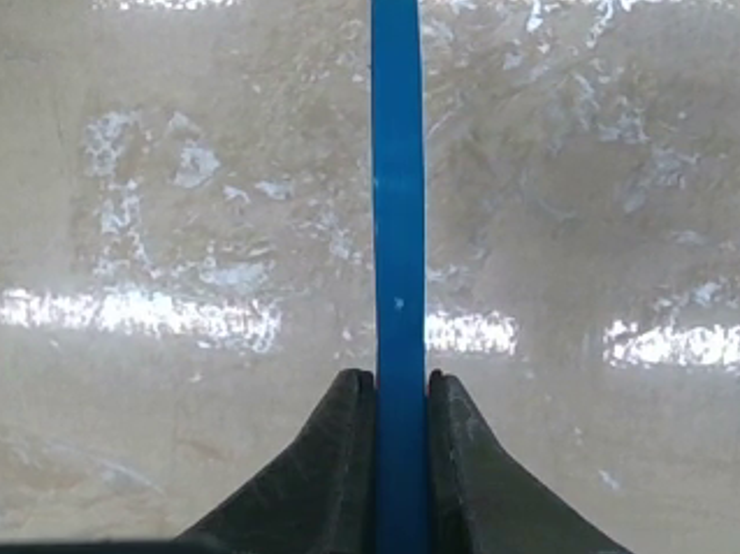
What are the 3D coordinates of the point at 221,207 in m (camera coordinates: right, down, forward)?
(-0.049, -0.023, 0.305)

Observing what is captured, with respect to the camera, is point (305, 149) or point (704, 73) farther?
point (305, 149)

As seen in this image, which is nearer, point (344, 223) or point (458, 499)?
point (458, 499)

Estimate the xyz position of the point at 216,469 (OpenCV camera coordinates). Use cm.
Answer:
(-5.4, 6.9, 32.8)

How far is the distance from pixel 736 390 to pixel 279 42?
181 mm

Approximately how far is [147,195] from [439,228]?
0.099m

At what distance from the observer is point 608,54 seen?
0.268m

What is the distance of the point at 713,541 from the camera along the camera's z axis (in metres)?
0.295

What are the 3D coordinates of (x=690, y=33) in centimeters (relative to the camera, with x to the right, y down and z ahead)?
(9.4, -7.1, 26.2)

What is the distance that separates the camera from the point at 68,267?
322mm

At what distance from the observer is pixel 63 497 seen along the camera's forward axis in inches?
13.54

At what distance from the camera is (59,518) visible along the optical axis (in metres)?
0.346

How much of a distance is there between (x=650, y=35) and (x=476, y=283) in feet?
0.302

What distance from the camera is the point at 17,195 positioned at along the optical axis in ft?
1.051

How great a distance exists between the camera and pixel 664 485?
0.964ft

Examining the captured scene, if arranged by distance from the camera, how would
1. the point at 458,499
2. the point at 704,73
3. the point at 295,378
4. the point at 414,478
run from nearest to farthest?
the point at 458,499 → the point at 414,478 → the point at 704,73 → the point at 295,378

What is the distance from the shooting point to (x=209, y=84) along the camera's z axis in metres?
0.297

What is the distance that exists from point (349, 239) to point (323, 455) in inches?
7.70

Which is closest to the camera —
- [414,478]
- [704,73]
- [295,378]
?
[414,478]

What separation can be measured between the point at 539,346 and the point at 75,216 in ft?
0.535

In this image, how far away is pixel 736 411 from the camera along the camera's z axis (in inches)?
11.17

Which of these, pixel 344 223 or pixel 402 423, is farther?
pixel 344 223

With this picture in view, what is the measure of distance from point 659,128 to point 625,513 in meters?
0.127
